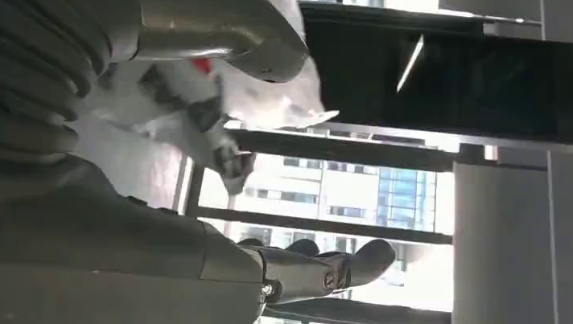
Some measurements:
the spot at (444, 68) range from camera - 44 centimetres
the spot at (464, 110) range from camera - 43 centimetres
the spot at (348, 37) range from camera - 46 centimetres
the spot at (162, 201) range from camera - 77 centimetres
